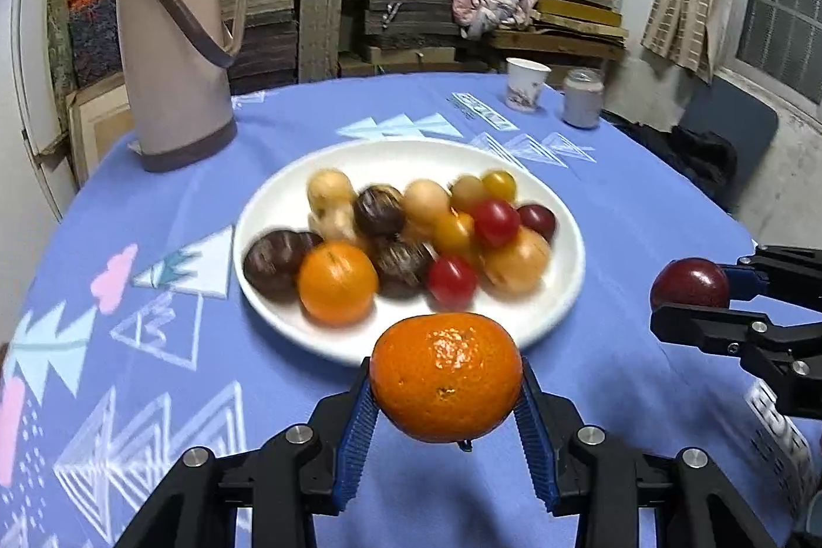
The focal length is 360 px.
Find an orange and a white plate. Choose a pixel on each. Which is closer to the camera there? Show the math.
Orange: pixel (446, 374), depth ≈ 8.8 cm
White plate: pixel (397, 160), depth ≈ 34.2 cm
Depths: 8.8 < 34.2
Closer: orange
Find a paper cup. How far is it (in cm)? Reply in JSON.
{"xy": [525, 74], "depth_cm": 51.3}
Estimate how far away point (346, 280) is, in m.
0.197
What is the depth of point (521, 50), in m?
1.285
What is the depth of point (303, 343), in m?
0.171
